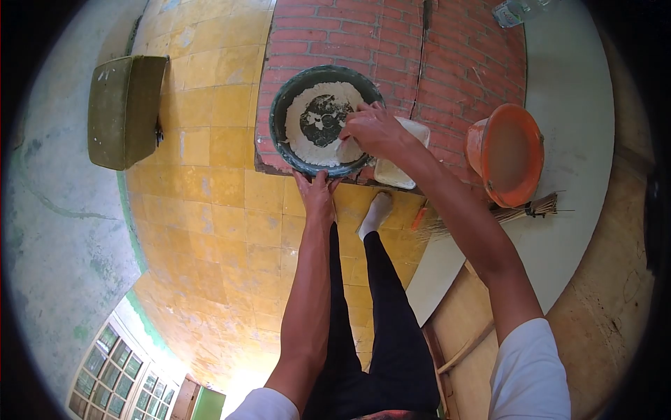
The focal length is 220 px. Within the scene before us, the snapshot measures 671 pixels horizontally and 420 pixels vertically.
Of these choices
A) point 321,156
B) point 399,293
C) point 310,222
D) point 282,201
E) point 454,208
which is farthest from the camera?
point 282,201

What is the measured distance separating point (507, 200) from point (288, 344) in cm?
56.6

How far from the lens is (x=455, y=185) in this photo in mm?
271

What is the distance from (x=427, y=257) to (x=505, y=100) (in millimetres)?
848

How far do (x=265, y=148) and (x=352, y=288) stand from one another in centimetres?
98.3

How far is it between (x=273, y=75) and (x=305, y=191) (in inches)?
12.32

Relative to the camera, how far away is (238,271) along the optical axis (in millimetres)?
1175

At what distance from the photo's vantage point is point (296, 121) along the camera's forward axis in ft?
1.553

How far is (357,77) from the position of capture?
38.3 centimetres

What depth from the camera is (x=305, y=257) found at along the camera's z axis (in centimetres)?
38.7

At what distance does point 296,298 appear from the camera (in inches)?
13.89

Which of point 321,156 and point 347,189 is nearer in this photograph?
point 321,156

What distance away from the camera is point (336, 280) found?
0.715 meters

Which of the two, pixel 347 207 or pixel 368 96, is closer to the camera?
pixel 368 96

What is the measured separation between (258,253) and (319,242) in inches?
32.72

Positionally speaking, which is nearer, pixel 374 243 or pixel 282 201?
pixel 374 243

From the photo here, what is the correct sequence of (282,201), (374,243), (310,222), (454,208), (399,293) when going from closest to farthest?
(454,208)
(310,222)
(399,293)
(374,243)
(282,201)

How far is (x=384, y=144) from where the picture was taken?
1.077 ft

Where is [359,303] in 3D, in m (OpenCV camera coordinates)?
(0.162, 0.521, 1.283)

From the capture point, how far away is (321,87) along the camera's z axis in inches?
17.39

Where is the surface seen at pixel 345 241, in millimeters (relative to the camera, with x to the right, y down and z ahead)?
(61, 106, 1109)

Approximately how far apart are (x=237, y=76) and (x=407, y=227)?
110.9 centimetres

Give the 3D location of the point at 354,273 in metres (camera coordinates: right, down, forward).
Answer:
(0.119, 0.303, 1.197)
